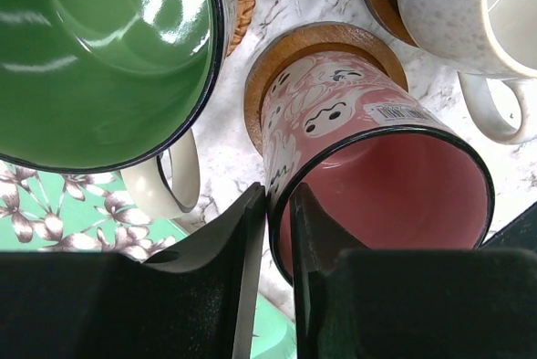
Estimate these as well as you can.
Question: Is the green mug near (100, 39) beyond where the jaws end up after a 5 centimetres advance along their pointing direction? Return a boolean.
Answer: True

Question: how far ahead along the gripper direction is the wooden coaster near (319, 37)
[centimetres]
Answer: 10.4 centimetres more.

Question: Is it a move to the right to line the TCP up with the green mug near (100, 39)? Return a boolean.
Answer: False

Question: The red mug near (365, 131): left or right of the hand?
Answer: Right for the red mug near (365, 131).

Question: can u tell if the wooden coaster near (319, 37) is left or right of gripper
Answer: Should be right.

